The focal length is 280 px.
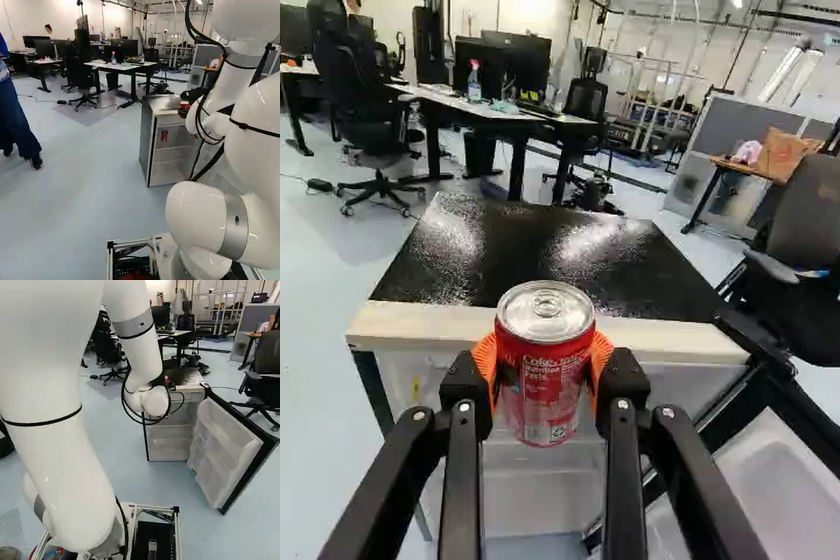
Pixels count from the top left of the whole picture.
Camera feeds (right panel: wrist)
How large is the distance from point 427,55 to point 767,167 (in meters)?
4.148

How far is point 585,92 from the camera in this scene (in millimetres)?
2424

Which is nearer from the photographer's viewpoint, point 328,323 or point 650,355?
point 650,355

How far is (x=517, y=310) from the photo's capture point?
0.169 meters

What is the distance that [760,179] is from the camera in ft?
9.696

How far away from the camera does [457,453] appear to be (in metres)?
0.100

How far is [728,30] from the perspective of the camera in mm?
5553

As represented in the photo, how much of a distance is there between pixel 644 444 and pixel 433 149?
3127mm

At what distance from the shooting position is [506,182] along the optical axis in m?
3.209

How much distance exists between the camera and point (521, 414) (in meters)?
0.180

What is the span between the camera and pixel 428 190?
2572 millimetres

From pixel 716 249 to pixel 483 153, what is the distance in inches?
104.74

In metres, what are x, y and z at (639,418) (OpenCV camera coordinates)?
(0.035, 0.062, 0.124)

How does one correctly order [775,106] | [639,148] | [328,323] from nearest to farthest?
[328,323] < [775,106] < [639,148]

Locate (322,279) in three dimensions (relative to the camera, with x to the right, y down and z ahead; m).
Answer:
(-1.220, -0.003, 1.355)

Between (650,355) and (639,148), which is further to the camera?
(639,148)

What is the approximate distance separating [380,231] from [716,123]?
3.226 meters
